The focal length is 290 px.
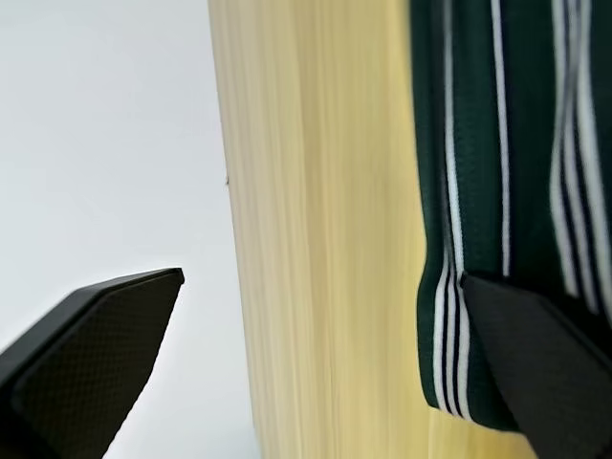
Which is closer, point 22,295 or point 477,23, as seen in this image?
point 477,23

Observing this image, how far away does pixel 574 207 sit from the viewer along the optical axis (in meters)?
0.058

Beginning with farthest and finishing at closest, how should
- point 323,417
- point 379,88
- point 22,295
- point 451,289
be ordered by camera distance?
point 22,295 > point 323,417 > point 379,88 > point 451,289

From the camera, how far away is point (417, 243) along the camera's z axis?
0.401 ft

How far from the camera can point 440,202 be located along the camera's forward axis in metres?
0.085

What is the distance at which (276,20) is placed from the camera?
237mm

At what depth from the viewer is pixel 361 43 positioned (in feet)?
0.460

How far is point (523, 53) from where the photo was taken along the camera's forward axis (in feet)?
0.199

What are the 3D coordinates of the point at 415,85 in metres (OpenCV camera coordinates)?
(0.032, -0.049, 0.087)

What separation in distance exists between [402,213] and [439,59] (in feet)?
0.205

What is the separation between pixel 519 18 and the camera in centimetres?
6.8

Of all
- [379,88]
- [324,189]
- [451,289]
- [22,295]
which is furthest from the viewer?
[22,295]

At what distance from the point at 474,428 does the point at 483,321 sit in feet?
0.171

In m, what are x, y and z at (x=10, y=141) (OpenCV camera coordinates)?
(-0.514, -0.185, 0.487)

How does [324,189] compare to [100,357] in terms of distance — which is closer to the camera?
[100,357]

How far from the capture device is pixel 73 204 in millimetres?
541

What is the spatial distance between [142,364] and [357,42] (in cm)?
16.3

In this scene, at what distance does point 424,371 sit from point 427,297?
0.102ft

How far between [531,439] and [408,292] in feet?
0.236

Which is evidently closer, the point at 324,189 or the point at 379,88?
the point at 379,88

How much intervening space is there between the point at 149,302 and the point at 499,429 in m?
0.114

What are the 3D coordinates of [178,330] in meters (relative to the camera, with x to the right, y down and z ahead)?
(-0.299, 0.186, 0.658)

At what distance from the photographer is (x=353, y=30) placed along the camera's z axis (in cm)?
14.5
